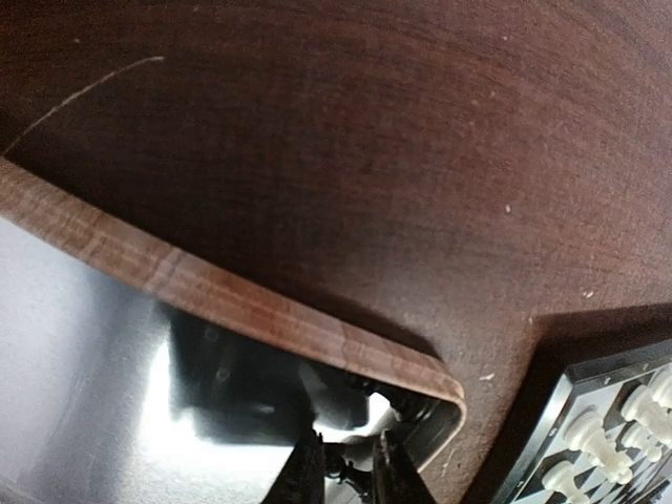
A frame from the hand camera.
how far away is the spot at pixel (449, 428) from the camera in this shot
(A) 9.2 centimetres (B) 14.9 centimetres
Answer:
A
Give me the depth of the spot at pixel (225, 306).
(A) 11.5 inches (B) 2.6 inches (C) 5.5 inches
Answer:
B
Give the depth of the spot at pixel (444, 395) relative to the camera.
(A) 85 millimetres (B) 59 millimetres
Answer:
A
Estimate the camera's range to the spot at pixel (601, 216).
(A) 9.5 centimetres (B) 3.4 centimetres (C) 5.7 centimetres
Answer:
A
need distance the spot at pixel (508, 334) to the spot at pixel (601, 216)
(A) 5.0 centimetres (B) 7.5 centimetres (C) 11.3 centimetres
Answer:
A
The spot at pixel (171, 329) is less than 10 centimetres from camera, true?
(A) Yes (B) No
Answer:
A
